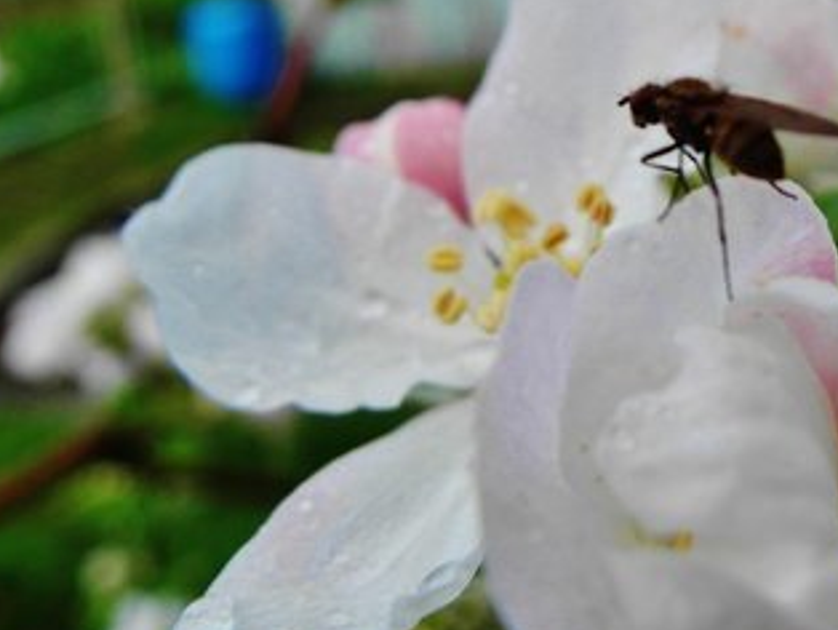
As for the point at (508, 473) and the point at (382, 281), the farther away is the point at (382, 281).
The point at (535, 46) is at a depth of 12.4 centimetres.
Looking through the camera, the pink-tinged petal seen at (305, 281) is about 12.3 centimetres away.
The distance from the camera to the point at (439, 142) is 12.5 centimetres.
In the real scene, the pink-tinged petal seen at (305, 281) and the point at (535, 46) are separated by 1.8 centimetres, point to point.
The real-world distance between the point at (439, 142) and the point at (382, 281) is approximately 0.8 centimetres.
